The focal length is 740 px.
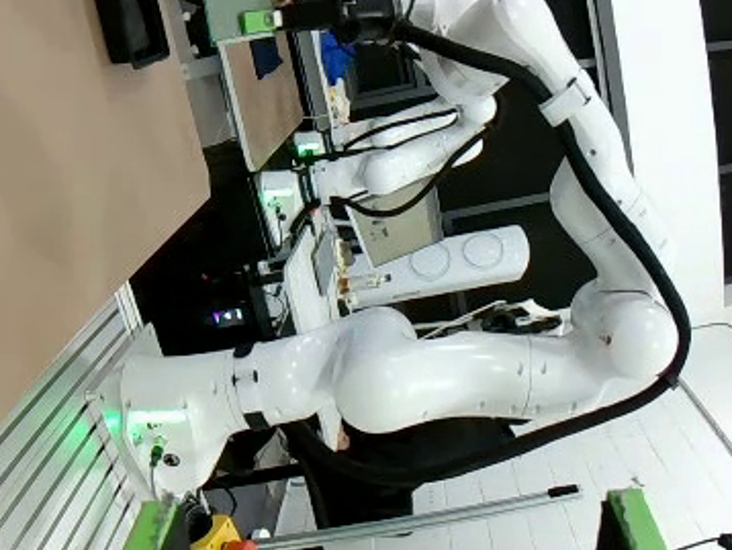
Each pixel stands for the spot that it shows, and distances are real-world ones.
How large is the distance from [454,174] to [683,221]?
1.59 metres

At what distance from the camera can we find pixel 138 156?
0.79 meters

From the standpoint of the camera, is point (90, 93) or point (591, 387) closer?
point (90, 93)

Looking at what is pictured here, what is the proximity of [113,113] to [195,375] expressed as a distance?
0.36 meters

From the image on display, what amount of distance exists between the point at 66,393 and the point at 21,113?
0.38 metres

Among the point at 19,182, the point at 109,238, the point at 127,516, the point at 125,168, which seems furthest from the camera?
the point at 127,516

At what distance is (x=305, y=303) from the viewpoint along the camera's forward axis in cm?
231.1

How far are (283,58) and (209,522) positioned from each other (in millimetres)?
1902

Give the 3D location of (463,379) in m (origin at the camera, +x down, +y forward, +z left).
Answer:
(0.125, 0.878, -0.116)

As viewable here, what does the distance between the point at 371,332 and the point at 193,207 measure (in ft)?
0.94

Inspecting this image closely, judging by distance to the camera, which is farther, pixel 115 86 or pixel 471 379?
pixel 471 379

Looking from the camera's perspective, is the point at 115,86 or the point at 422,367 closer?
the point at 115,86

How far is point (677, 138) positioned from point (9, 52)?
4.64 m

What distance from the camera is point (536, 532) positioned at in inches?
134.09

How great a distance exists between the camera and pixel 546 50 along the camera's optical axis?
2.653 ft

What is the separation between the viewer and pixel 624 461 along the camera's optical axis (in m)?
3.64

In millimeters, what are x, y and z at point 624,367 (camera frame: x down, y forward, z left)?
(113, 872, -320)

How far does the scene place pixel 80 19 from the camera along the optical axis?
684 millimetres

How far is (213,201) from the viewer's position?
1969 millimetres

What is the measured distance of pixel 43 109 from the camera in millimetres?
583

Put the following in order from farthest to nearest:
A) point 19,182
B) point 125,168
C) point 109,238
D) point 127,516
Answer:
1. point 127,516
2. point 125,168
3. point 109,238
4. point 19,182

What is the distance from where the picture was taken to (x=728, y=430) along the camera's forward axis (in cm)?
362.6

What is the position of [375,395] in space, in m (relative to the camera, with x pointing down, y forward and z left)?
(0.145, 0.880, -0.011)
